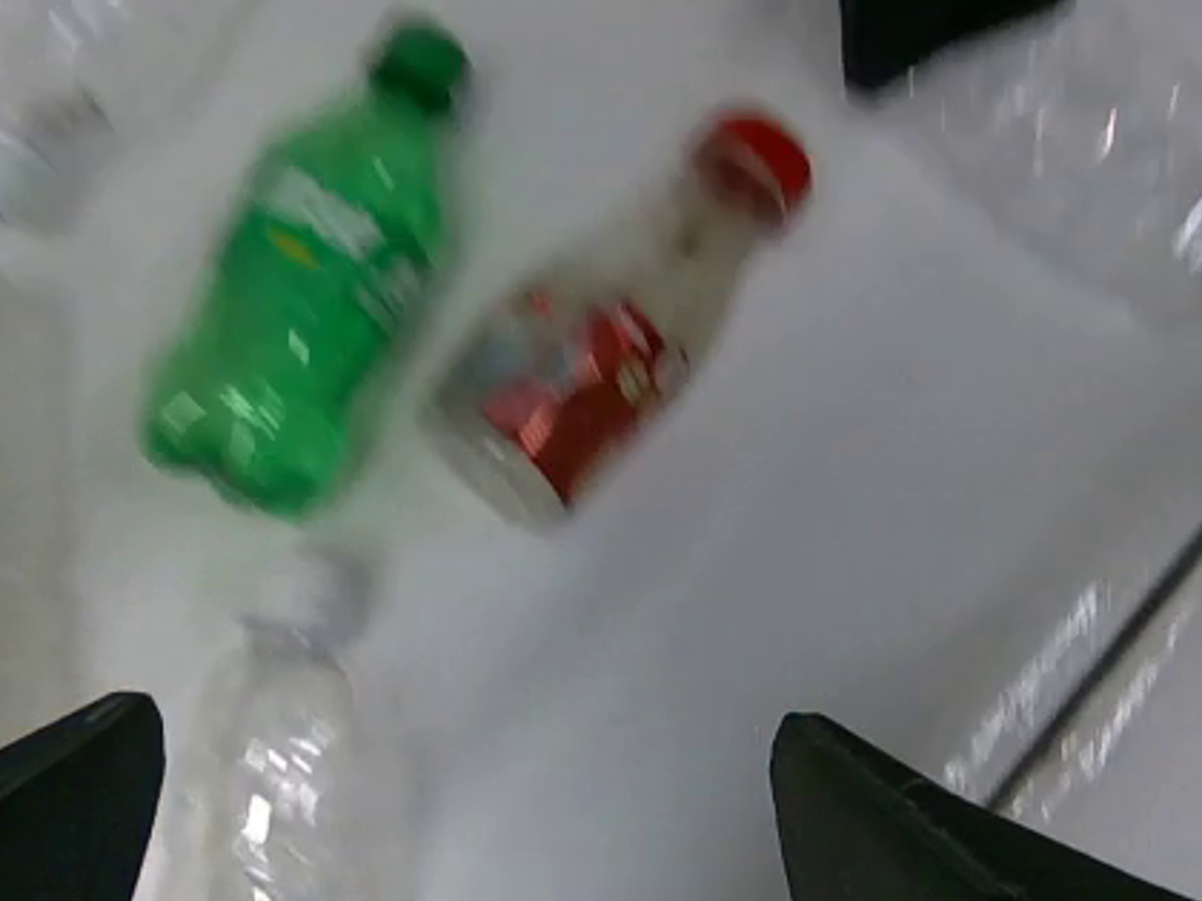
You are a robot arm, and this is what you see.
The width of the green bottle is 57 millimeters.
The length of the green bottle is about 160 millimeters.
